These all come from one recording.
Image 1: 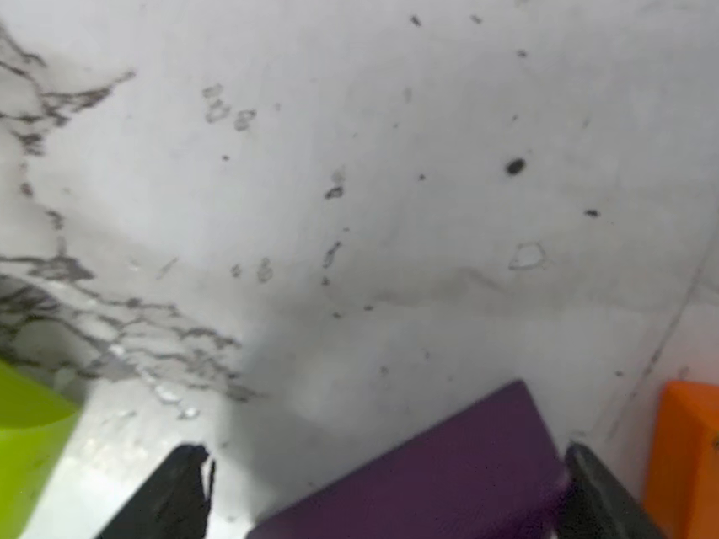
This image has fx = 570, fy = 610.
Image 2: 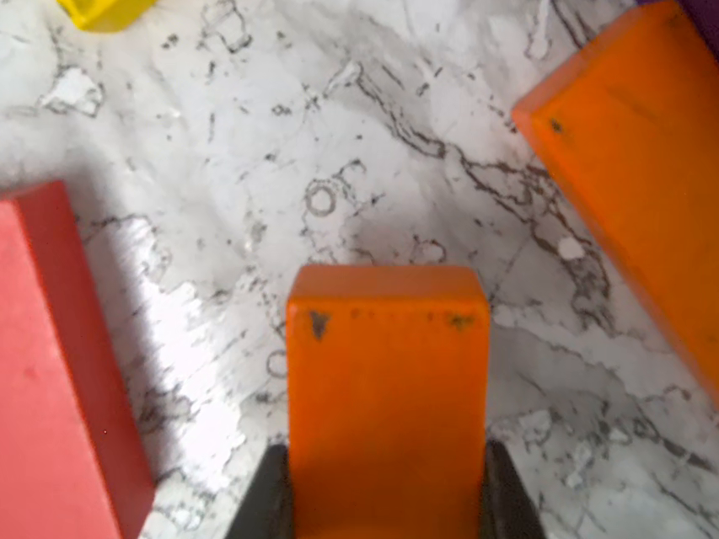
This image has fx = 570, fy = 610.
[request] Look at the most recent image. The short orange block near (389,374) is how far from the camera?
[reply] 82 mm
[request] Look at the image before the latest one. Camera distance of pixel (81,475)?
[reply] 116 mm
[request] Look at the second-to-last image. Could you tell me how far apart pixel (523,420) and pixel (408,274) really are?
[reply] 29 mm
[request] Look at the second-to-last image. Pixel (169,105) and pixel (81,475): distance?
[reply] 66 mm
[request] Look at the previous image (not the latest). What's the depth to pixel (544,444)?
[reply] 92 mm
